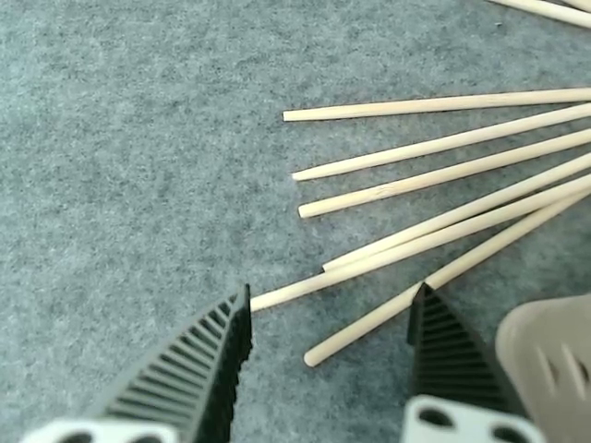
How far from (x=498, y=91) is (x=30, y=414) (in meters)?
0.210

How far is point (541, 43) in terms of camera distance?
0.176m

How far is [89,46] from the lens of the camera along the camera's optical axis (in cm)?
18.1

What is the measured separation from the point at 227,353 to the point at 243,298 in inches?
0.92

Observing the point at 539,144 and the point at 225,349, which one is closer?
the point at 225,349

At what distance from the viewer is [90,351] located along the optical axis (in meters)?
0.147

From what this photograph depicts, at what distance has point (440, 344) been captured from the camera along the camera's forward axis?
0.096m

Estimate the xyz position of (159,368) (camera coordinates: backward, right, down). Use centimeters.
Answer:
(-9.1, -2.7, 3.3)

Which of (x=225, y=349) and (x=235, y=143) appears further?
(x=235, y=143)

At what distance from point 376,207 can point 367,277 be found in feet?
0.088

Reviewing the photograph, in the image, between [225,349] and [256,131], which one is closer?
[225,349]

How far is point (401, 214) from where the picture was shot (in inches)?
6.28

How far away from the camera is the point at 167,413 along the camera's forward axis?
7.9cm

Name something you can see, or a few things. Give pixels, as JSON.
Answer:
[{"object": "basket", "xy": [545, 342]}]

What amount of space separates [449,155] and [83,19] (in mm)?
166

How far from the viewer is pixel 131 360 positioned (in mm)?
146

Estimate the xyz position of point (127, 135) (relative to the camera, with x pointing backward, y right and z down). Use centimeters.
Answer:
(-17.0, -6.4, -3.3)

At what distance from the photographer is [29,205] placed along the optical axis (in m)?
0.163
